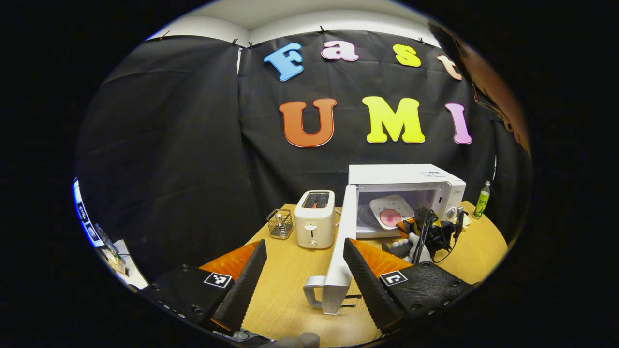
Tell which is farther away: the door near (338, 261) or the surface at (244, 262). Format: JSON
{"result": "door near (338, 261)"}

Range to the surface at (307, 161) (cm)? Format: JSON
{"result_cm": 80.9}

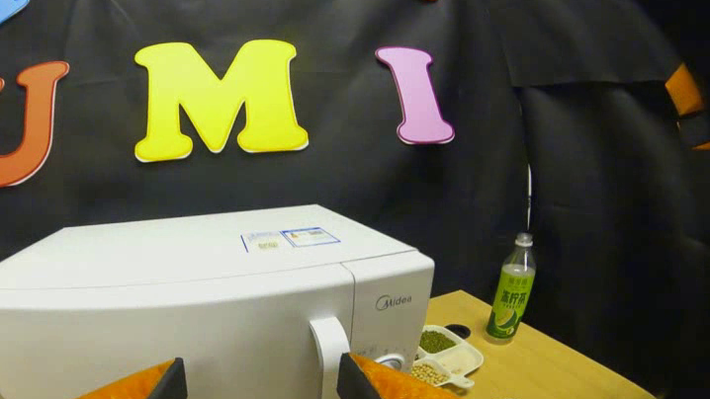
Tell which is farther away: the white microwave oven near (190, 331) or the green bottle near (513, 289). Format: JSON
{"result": "green bottle"}

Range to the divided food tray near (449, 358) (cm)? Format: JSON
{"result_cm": 41.2}

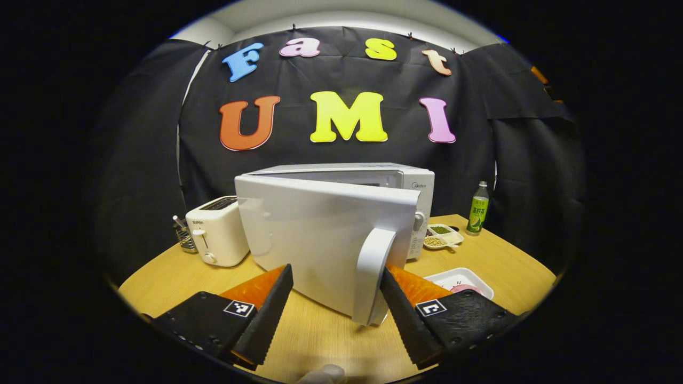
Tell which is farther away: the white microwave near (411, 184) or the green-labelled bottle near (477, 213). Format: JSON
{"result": "green-labelled bottle"}

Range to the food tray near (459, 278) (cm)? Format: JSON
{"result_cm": 26.3}

